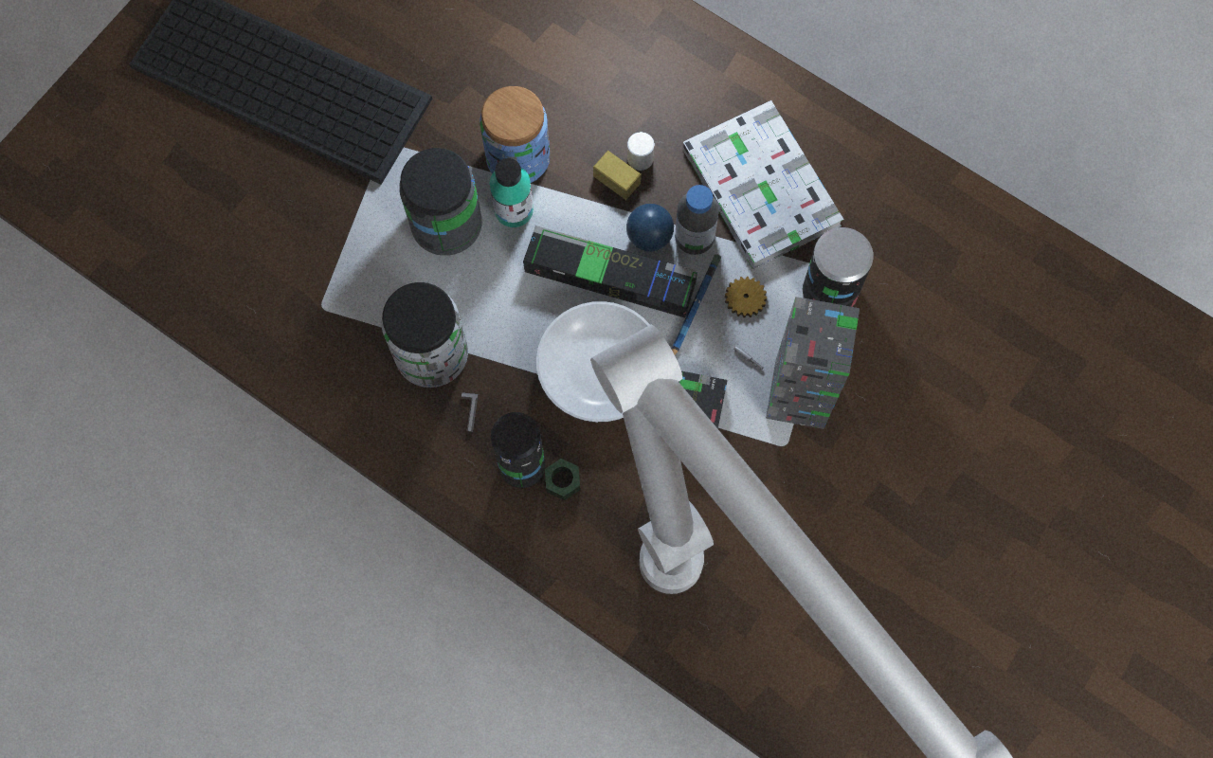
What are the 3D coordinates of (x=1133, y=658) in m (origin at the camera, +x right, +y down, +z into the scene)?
(0.581, 0.307, 1.693)

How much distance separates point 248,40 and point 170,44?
3.89 inches

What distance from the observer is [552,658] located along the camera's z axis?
241.1 cm

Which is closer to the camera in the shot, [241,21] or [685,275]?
[685,275]

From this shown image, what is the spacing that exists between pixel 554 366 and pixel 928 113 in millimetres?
1193

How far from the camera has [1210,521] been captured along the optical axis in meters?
1.74

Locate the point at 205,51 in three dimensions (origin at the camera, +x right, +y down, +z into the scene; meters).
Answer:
(-0.499, -0.407, 1.912)

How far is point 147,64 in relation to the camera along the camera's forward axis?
6.266ft

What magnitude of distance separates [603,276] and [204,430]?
3.296 ft

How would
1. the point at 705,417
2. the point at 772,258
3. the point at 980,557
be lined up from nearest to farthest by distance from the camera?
the point at 705,417
the point at 980,557
the point at 772,258

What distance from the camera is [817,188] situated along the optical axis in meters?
1.85

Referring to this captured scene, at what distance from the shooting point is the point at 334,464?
2509mm

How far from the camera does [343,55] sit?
6.282ft

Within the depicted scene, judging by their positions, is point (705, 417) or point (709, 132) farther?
point (709, 132)

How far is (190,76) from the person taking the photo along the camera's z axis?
1901mm

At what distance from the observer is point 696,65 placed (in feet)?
6.30

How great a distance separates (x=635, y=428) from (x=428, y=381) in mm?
467
